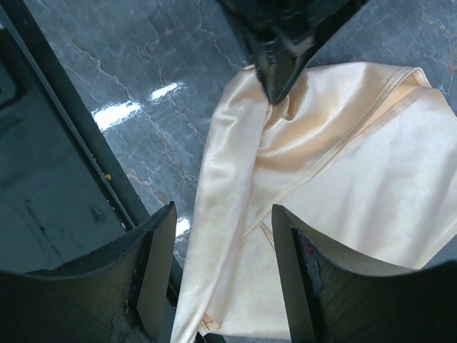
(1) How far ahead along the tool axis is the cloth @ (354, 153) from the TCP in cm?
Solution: 9.2 cm
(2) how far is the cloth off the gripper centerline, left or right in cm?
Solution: 11.6 cm right
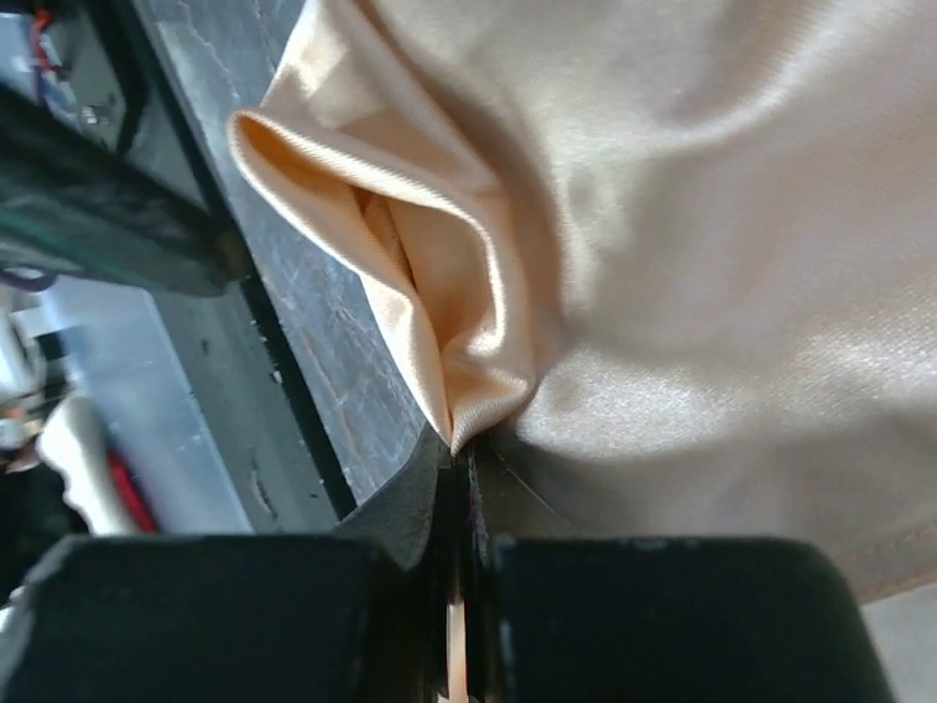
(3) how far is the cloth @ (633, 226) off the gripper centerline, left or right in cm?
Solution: 3.0 cm right
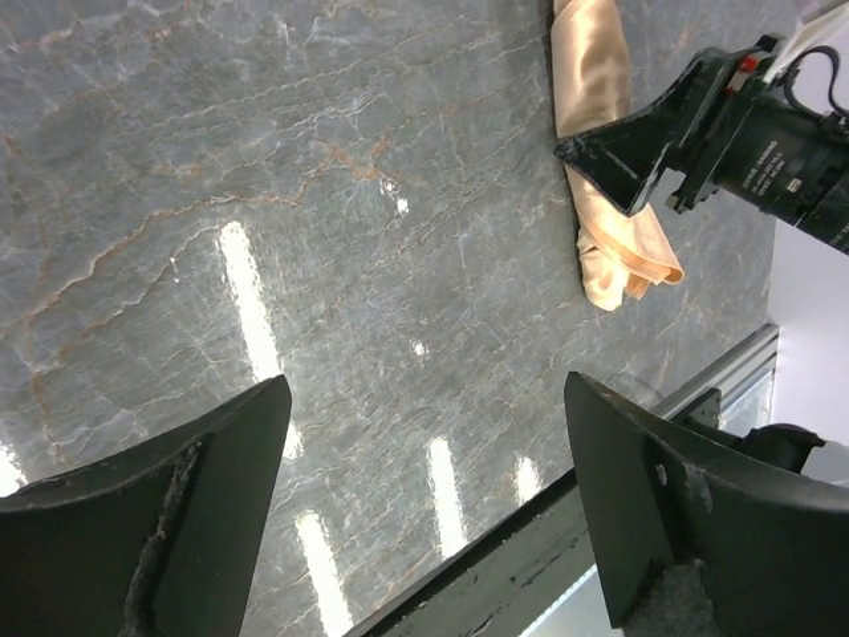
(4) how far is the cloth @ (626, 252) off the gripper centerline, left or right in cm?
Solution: 15.7 cm right
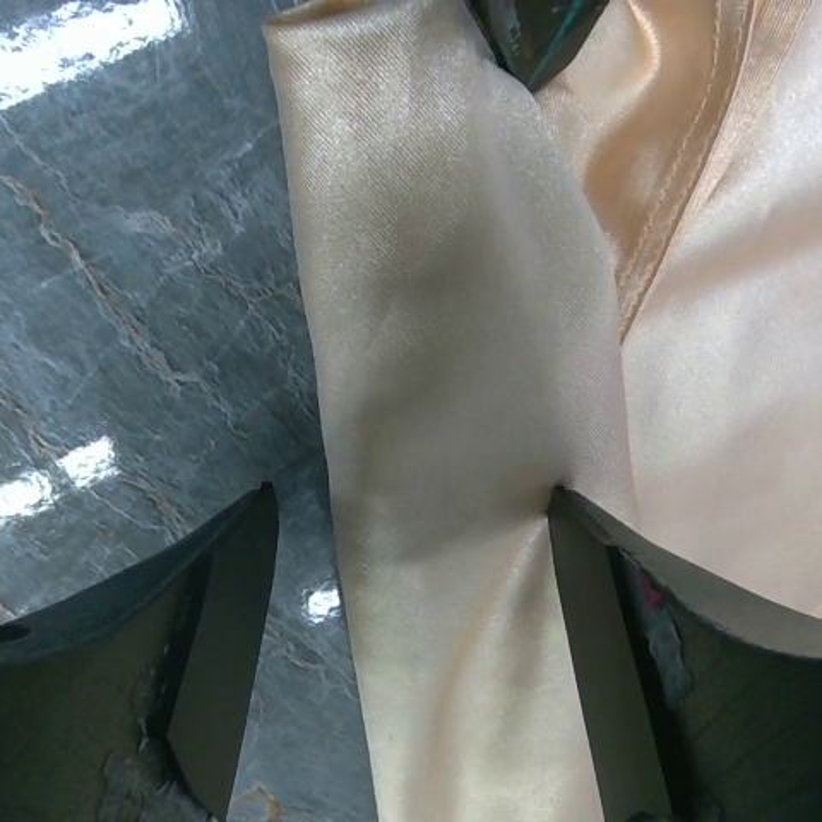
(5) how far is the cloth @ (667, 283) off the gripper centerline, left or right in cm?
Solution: 6.3 cm right
